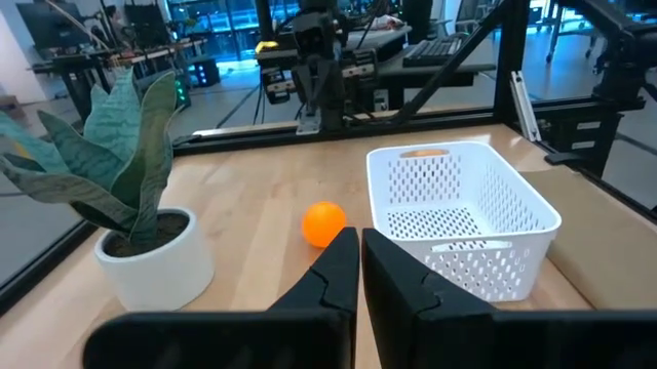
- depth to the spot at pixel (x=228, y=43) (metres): 4.07
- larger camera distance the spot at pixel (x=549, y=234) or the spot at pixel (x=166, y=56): spot at pixel (x=166, y=56)
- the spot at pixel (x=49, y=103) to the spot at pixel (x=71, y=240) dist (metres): 4.65
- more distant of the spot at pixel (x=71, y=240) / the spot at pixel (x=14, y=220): spot at pixel (x=14, y=220)
